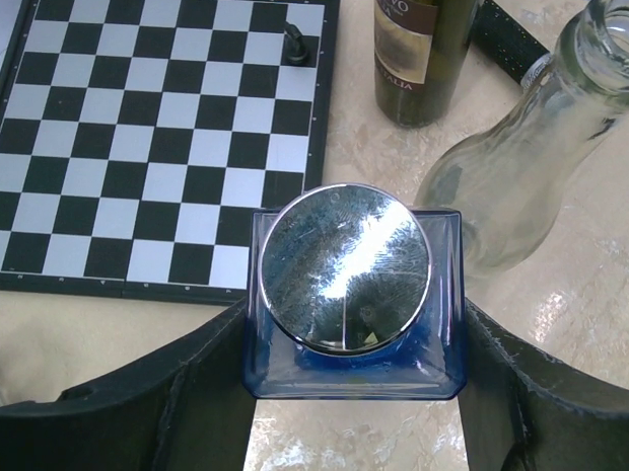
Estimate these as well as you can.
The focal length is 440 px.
Lining my fingers up with the racked wine bottle at pixel (423, 12) takes a sideways move of 3.5 centimeters right.
The approach-axis offset between the TCP and the racked wine bottle at pixel (423, 12) is 19.8 centimeters.
